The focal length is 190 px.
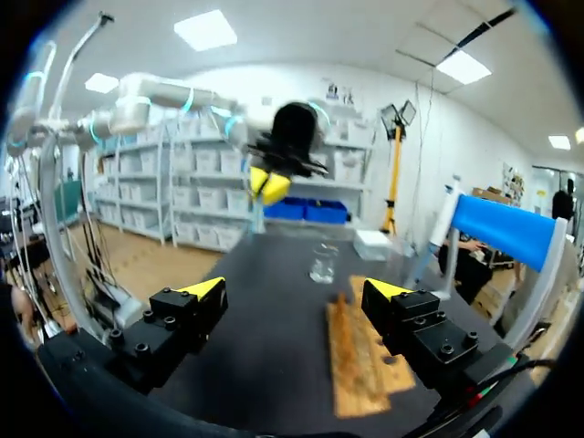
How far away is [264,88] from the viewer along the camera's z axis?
217.3 cm

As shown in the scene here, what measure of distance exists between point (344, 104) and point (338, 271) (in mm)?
2314

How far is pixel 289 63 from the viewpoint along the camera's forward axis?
2055 millimetres

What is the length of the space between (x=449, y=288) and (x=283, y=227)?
1978 millimetres

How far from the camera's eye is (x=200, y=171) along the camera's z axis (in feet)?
6.514

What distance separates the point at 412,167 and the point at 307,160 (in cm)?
258.5

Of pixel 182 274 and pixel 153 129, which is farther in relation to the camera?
pixel 153 129

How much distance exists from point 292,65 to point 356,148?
1511 millimetres

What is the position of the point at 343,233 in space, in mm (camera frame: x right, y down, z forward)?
(588, 241, 2327)

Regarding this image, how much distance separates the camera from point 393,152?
85.55 inches

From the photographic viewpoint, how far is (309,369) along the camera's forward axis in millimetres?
215

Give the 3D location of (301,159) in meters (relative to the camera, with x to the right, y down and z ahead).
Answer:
(0.008, -0.080, 0.277)

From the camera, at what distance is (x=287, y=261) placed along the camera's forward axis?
579 mm

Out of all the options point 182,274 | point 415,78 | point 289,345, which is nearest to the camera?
point 289,345

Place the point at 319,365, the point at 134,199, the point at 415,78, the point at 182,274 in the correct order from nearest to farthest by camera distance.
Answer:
the point at 319,365, the point at 182,274, the point at 415,78, the point at 134,199

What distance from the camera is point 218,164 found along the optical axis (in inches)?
78.92

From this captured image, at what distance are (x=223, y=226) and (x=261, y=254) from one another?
1.696m

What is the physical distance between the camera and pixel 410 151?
7.228ft

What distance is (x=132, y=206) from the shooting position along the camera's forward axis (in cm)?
237.4

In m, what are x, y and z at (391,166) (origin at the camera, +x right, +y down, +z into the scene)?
(1.235, -0.611, 2.239)

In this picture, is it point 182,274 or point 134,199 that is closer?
point 182,274

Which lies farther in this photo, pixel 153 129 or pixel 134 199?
pixel 134 199

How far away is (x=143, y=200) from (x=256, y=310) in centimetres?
285.6
